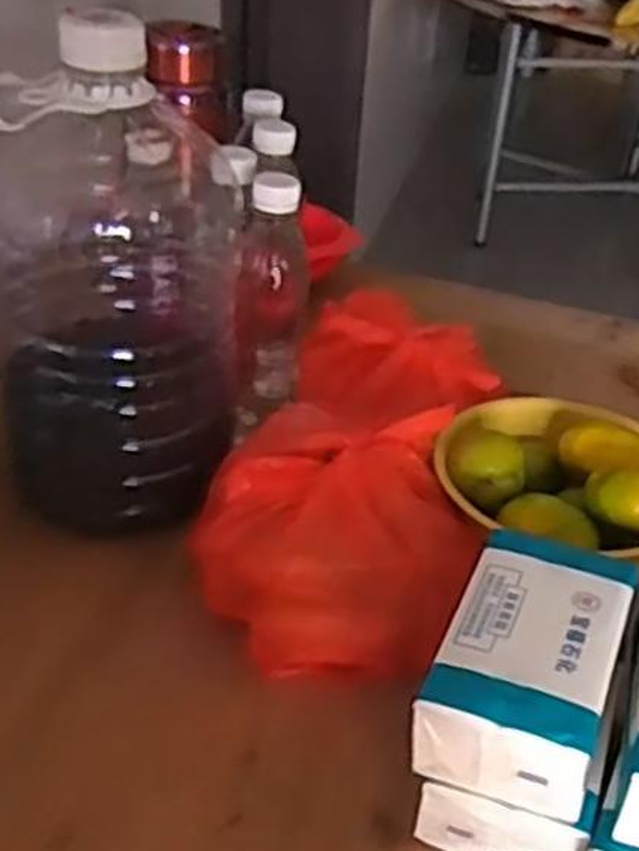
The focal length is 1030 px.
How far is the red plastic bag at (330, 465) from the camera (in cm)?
77.2
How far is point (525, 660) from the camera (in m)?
0.55
